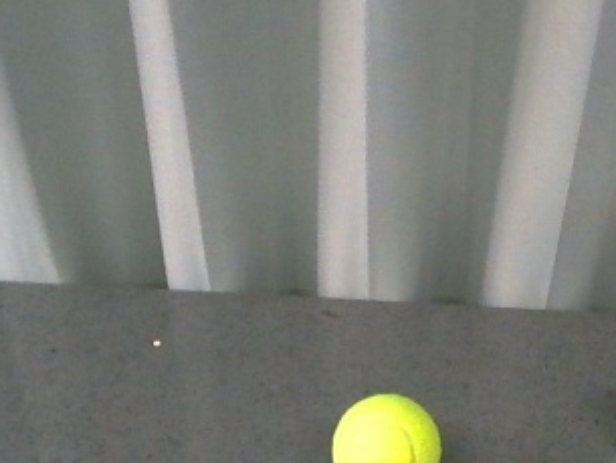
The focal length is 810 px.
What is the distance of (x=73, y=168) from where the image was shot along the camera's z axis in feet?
2.313

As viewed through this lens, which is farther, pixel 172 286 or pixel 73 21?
pixel 172 286

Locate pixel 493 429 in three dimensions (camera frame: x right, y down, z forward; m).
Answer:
(0.132, 0.140, 0.552)

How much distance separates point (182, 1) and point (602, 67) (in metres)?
0.307

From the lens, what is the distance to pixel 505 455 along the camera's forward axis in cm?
52.7

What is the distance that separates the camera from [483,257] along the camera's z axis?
27.25 inches

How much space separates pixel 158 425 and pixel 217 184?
0.208 meters

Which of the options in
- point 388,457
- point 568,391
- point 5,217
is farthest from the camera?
point 5,217

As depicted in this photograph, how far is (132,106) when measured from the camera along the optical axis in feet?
2.178

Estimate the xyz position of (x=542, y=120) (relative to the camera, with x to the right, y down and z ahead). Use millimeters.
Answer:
(180, -84, 620)

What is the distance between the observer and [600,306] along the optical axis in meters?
0.699

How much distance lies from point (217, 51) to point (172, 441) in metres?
0.289

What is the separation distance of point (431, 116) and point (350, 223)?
0.110 metres

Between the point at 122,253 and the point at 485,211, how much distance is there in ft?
1.067

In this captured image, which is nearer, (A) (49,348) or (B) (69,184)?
(A) (49,348)

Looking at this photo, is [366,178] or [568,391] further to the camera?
[366,178]

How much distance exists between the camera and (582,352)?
642mm

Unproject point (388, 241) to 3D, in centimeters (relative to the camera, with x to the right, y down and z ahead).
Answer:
(6.8, 0.9, 68.0)

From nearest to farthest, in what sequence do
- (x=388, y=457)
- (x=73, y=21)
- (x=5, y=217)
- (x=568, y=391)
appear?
(x=388, y=457)
(x=568, y=391)
(x=73, y=21)
(x=5, y=217)

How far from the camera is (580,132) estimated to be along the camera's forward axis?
615 millimetres

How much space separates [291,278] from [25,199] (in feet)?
0.762

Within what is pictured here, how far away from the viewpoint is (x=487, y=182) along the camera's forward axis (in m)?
0.660

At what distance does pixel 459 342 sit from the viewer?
2.146ft
